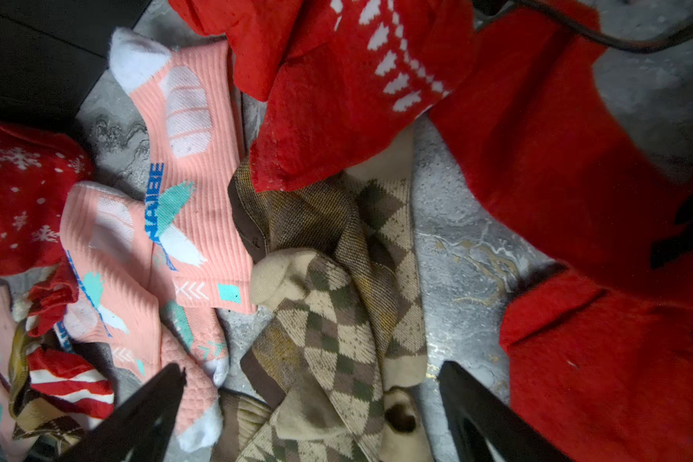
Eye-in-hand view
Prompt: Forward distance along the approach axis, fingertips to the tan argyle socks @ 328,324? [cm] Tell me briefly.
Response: 6.2 centimeters along the approach axis.

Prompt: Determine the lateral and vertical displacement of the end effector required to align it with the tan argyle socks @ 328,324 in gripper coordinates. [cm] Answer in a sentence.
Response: You'd move 0.7 centimeters right and 3.7 centimeters down.

